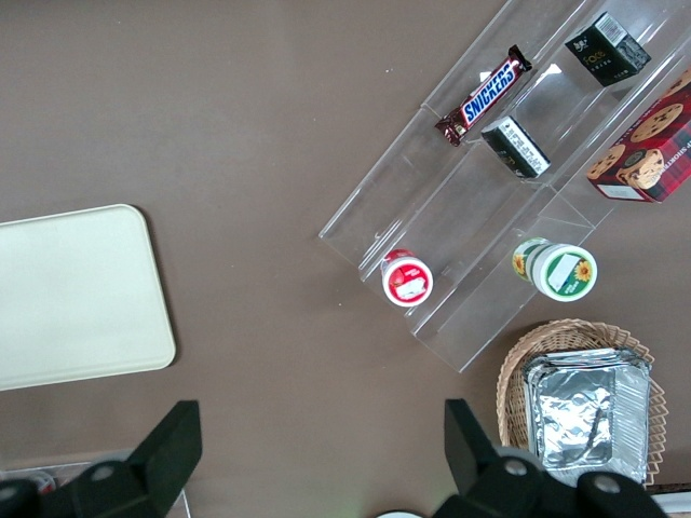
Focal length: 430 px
[request] Of the two, pixel (551, 181) and pixel (104, 330), which is closest to the camera?
(A) pixel (551, 181)
(B) pixel (104, 330)
[reply] (A)
[request] How far away from the viewer does pixel (510, 371) sit?
(A) 124.0 cm
(B) 60.4 cm
[reply] (B)
[request] Camera distance of pixel (483, 186)?
(A) 41.8 cm
(B) 59.7 cm
(C) 29.2 cm
[reply] (B)
